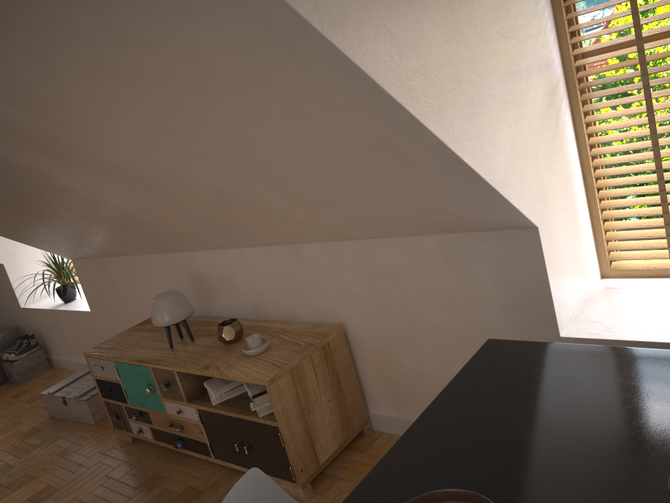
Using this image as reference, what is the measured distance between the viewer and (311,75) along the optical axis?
4.97 feet

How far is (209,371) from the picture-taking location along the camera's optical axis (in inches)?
116

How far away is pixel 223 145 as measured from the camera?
205cm

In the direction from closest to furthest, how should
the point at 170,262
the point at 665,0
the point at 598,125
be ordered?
the point at 665,0, the point at 598,125, the point at 170,262

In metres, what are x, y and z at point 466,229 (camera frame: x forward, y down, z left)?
(2.41, -0.09, -0.54)

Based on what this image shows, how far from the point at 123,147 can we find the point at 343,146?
0.92 metres

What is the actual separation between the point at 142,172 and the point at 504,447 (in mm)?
1824

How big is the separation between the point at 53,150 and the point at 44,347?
4.07 meters

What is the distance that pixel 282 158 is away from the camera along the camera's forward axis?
2.06 m

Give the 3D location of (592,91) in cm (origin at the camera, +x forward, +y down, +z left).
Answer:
(257, -71, -114)

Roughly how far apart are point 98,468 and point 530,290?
2826 millimetres

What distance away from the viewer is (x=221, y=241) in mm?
3331

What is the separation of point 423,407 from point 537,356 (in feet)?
4.57

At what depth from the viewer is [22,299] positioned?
5875 millimetres

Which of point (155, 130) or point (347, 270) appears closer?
point (155, 130)

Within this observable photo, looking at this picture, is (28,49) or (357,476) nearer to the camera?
(28,49)

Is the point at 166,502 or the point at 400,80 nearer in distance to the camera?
the point at 400,80

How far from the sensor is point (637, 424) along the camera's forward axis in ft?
4.16

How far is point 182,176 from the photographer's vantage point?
2.42 metres

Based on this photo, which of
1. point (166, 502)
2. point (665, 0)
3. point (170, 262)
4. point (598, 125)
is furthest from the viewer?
point (170, 262)

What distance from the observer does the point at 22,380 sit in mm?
5567

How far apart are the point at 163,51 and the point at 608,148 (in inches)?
75.5

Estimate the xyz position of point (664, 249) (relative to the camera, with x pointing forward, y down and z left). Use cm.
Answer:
(263, -1, -148)
